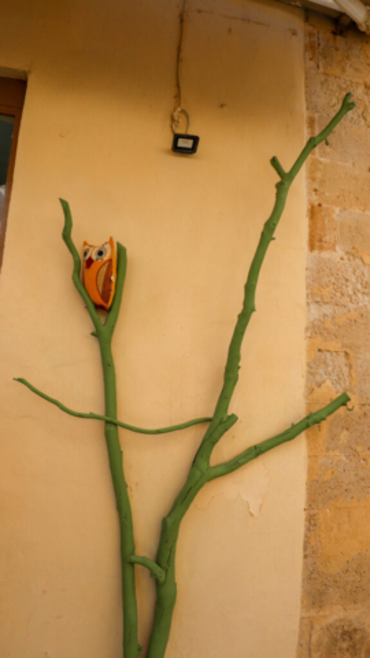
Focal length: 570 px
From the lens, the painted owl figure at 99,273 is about 196.3 cm away.
